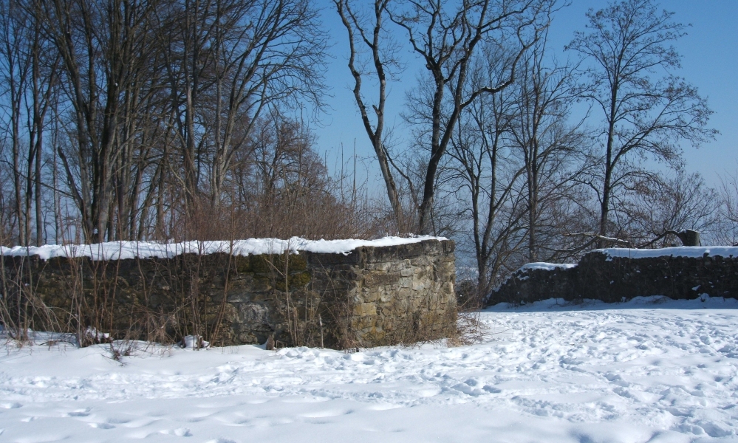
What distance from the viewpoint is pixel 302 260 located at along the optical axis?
645cm

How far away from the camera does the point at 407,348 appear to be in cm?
659

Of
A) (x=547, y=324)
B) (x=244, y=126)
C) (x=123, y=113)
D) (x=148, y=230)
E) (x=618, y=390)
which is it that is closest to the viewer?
(x=618, y=390)

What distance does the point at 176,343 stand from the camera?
6.26 m

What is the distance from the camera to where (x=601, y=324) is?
27.9 feet

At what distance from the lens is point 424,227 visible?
44.7ft

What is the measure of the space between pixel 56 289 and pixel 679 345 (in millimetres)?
7448

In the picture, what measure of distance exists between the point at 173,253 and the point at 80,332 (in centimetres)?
128

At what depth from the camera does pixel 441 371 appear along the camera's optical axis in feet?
17.1

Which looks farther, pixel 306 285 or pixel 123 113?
pixel 123 113

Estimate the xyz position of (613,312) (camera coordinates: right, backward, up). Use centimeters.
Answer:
(449, -999, -168)

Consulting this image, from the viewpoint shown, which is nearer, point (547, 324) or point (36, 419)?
point (36, 419)

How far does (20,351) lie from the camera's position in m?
5.64

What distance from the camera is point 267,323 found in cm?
638

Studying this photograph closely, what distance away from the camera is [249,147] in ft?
64.5

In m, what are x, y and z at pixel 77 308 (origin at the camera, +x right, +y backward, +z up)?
(-3.25, -6.05, -0.97)

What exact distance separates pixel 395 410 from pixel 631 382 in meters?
2.16

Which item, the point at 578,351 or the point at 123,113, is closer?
the point at 578,351

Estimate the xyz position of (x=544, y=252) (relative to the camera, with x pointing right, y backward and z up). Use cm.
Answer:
(677, -2094, -118)

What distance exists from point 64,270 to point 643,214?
1833 centimetres

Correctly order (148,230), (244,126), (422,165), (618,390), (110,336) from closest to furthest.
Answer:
(618,390) < (110,336) < (148,230) < (244,126) < (422,165)

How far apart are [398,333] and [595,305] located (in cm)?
714

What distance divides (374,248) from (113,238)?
480 cm
